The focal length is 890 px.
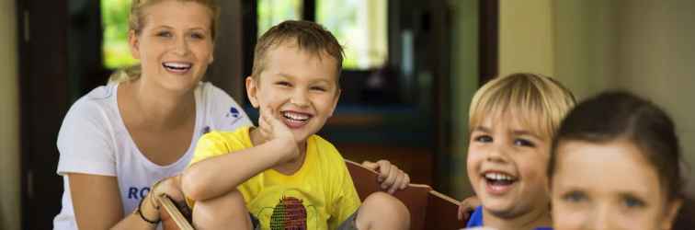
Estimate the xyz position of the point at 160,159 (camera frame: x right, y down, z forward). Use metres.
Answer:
(-0.47, 0.11, 2.22)

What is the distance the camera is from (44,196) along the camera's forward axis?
10.7ft

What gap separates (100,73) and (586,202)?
15.9 ft

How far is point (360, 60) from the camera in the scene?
1216 cm

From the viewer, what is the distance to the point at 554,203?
1.29m

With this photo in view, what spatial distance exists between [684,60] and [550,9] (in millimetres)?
594

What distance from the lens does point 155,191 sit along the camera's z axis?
182cm

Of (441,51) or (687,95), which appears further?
(441,51)

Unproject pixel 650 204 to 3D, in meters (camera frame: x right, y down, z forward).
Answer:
(0.42, 0.12, 1.23)

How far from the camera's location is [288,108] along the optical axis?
1.87 m

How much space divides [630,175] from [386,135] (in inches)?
247

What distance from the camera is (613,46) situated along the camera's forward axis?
3.33 m

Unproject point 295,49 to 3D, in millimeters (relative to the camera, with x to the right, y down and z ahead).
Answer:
(-109, -138, 1866)

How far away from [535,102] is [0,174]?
2342 millimetres

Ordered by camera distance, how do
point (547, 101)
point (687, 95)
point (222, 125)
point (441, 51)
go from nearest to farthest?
point (547, 101), point (222, 125), point (687, 95), point (441, 51)

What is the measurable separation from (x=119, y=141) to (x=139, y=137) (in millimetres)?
59

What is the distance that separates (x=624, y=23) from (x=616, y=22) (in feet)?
0.14

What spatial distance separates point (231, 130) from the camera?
2.30 meters

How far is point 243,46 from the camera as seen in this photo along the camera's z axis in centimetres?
333

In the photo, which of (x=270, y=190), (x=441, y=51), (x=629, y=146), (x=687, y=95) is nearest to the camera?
(x=629, y=146)

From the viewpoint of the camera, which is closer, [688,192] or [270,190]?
[270,190]

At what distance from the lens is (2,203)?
10.6 feet

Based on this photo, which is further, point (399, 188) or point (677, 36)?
point (677, 36)
